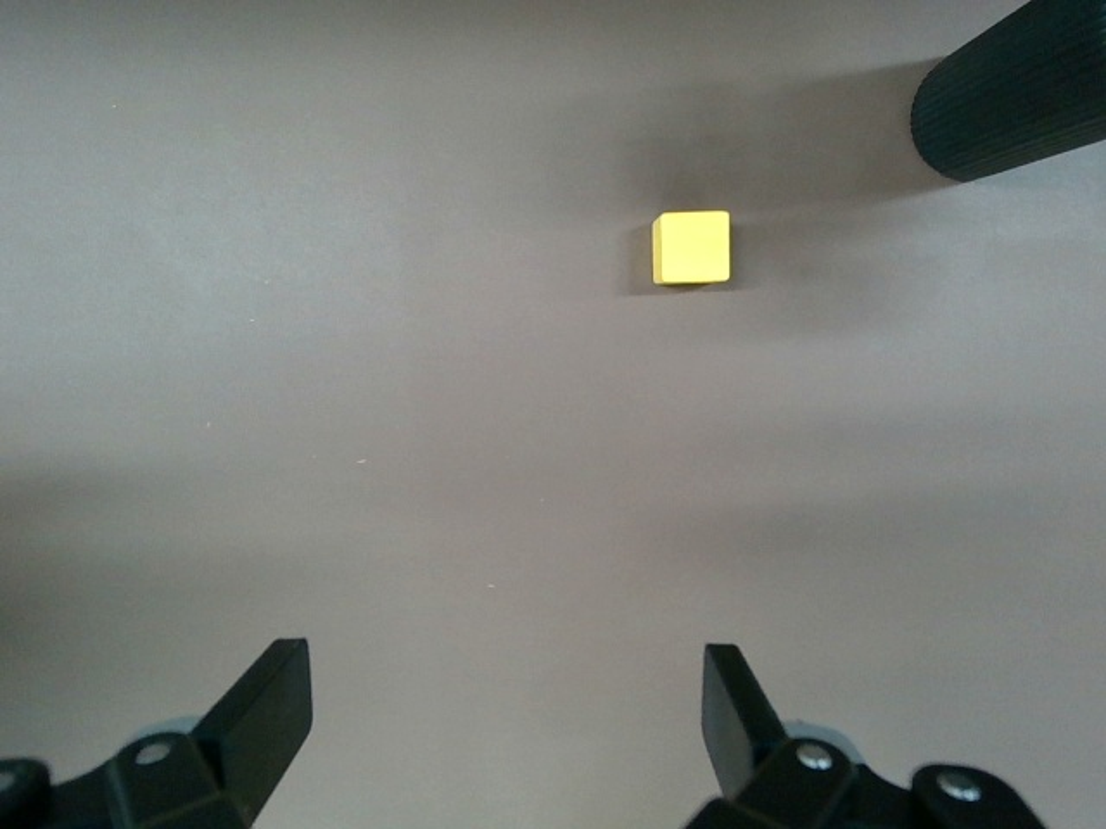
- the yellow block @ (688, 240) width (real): 0.053 meters
